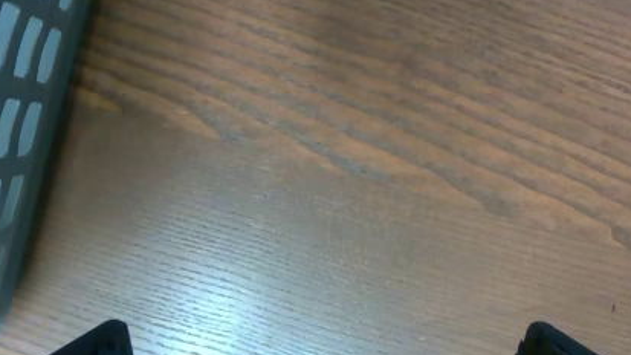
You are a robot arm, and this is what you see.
1. Taking depth into account, what's the distance between the surface at <153, 78> and the surface at <57, 196>?
~0.089 m
2. Estimate the distance between the camera and the surface at <3, 340>.
~0.296 m
3. Can you measure the surface at <106, 181> to the surface at <515, 267>?
~0.248 m
4. How far does the camera sit from the surface at <153, 78>?
~0.289 m
5. Would you say the surface at <399, 248> lies more than 0.14 m from where the camera is? Write 1 for yes and 0 for no.
1
6. is the camera less than 0.2 m away from the surface at <106, 181>
Write 1 for yes and 0 for no.
0
7. From where this photo was taken, how far away is the surface at <515, 267>?
~0.295 m
